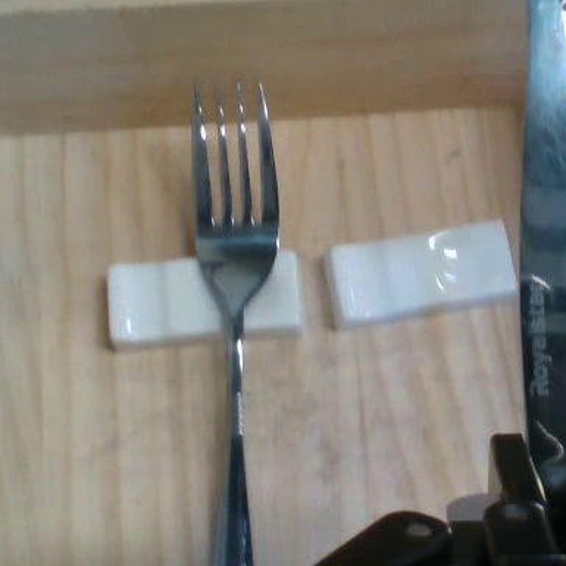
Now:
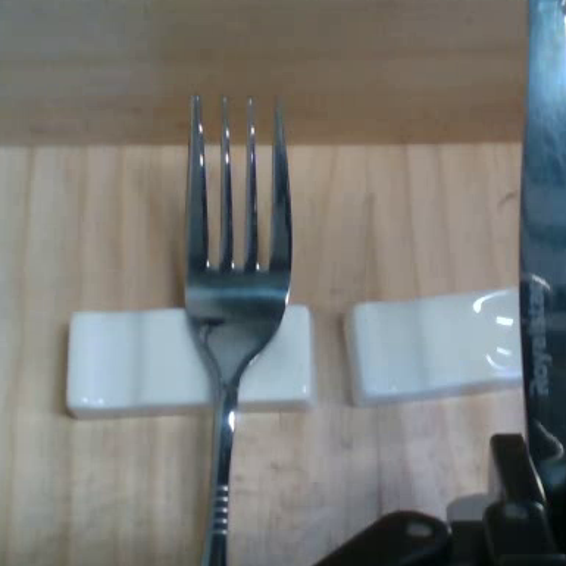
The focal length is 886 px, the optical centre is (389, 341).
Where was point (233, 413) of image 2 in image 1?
[240, 341]
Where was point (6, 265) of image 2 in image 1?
[49, 233]
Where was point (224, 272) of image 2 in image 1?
[226, 226]
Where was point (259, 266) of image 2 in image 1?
[253, 220]
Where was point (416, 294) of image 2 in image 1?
[383, 238]
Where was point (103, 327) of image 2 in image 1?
[133, 275]
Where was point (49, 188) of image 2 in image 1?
[78, 168]
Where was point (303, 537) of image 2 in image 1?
[303, 435]
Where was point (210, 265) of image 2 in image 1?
[215, 221]
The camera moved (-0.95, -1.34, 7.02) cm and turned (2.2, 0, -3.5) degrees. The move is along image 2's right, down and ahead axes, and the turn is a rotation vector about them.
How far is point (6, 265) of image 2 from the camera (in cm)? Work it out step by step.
Match in image 1: (49, 233)
Lens distortion: small
Without the rotation = (49, 233) rotated by (-2.2, 0, 3.5) degrees = (57, 247)
Parallax in x = 57 − 6 = 51 px
Pixels from centre = 57 − 389 = -332 px
Depth = (focal length × move right − pixels from centre × move ahead) ÷ parallax = (886 × (-0.95) − (-332) × 7.02) ÷ 51 = (-841.7 − (-2330.64)) ÷ 51 = 1488.94 ÷ 51 = 29.2 cm
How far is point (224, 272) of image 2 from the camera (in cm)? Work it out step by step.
Match in image 1: (226, 226)
Lens distortion: small
Without the rotation = (226, 226) rotated by (-2.2, 0, 3.5) degrees = (233, 251)
Parallax in y = 251 − 272 = -21 px
Pixels from centre = 251 − 341 = -90 px
Depth = (focal length × move down − pixels from centre × move ahead) ÷ parallax = (886 × (-1.34) − (-90) × 7.02) ÷ (-21) = (-1187.24 − (-631.8)) ÷ (-21) = -555.44 ÷ (-21) = 26.4 cm
